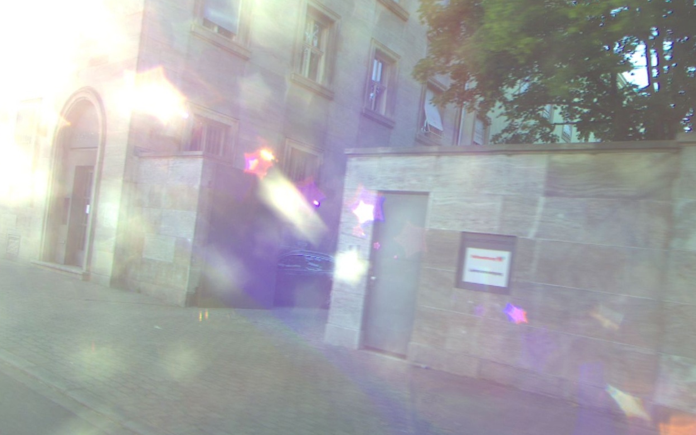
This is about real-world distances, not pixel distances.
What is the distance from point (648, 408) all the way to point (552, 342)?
1323mm

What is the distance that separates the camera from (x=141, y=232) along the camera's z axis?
13.4 metres

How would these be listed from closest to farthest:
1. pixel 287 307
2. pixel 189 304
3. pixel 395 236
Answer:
pixel 395 236 → pixel 189 304 → pixel 287 307

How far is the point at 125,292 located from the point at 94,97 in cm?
485

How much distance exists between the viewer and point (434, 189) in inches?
320

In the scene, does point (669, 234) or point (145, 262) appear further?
point (145, 262)

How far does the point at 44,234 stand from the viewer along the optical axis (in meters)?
15.9

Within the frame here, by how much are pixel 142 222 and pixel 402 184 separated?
746 cm

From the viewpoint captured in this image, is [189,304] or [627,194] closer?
[627,194]

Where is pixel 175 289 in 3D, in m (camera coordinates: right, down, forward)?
(-3.63, 1.52, 12.18)

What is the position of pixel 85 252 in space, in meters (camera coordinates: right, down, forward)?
(-6.35, 0.88, 14.32)

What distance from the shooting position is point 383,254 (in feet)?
28.5

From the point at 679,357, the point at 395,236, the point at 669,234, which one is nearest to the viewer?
the point at 679,357

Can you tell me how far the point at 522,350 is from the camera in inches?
270

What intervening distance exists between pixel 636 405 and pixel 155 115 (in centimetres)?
1217

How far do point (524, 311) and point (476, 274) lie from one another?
0.90m

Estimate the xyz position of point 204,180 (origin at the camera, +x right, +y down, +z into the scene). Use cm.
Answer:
(-295, -72, 1214)

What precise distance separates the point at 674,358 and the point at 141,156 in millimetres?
11932

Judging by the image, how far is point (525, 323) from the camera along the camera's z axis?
685 cm

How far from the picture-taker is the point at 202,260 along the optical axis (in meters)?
12.1

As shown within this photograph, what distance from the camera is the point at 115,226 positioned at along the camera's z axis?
1350 centimetres

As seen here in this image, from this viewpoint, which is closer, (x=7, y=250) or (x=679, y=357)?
(x=679, y=357)

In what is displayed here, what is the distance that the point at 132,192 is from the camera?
13.7 m
